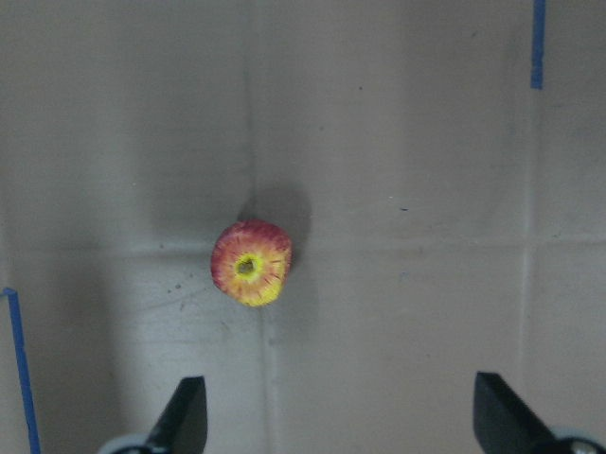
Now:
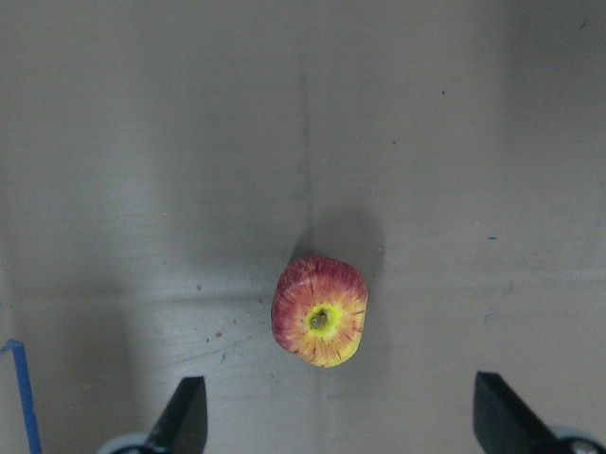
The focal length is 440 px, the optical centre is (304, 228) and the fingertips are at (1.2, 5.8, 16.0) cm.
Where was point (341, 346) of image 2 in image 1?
[261, 288]
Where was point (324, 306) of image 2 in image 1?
[249, 255]
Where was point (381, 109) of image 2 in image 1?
[310, 101]
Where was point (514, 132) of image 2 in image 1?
[420, 121]
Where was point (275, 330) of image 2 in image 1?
[212, 274]
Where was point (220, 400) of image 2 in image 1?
[179, 343]
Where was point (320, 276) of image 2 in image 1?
[246, 231]
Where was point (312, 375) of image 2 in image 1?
[256, 323]
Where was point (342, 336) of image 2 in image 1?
[262, 279]
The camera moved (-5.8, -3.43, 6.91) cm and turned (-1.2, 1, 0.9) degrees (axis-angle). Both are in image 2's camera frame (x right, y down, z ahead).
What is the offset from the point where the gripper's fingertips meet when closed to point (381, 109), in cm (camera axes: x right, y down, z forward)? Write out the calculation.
Match in image 1: (310, 101)
Lens distortion: small
With the camera's turn undone = (310, 101) rotated by (1.2, -1, -0.9) degrees = (300, 91)
Shift in x = 300 - 381 = -81 px
Pixels from centre = 300 - 304 = -4 px
Depth = (focal length * move right - pixels from centre * move ahead) / shift = (440 * (-5.8) - (-4) * 6.91) / (-81) = (-2552 - (-27.64)) / (-81) = -2524.36 / (-81) = 31.2 cm
Right of the camera = (x - centre x) * depth / focal length = (381 - 304) * 31.2 / 440 = 5.5 cm
Down from the camera = (y - centre y) * depth / focal length = (109 - 228) * 31.2 / 440 = -8.4 cm
Offset = (right, down, depth) - fingertips = (5.5, -8.4, 31.2) - (1.2, 5.8, 16.0) = (4.3, -14.2, 15.2) cm
Would closing now pinch that exact spot? no
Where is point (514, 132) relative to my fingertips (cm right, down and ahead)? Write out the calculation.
Match in image 1: (420, 121)
Lens distortion: small
With the camera's turn undone = (420, 121) rotated by (1.2, -1, -0.9) degrees = (411, 110)
Shift in x = 411 - 514 = -103 px
Pixels from centre = 411 - 304 = 107 px
Depth = (focal length * move right - pixels from centre * move ahead) / shift = (440 * (-5.8) - 107 * 6.91) / (-103) = (-2552 - 739.37) / (-103) = -3291.37 / (-103) = 32.0 cm
Right of the camera = (x - centre x) * depth / focal length = (514 - 304) * 32.0 / 440 = 15.3 cm
Down from the camera = (y - centre y) * depth / focal length = (132 - 228) * 32.0 / 440 = -7.0 cm
Offset = (right, down, depth) - fingertips = (15.3, -7.0, 32.0) - (1.2, 5.8, 16.0) = (14.1, -12.8, 16.0) cm
Would closing now pinch that exact spot? no
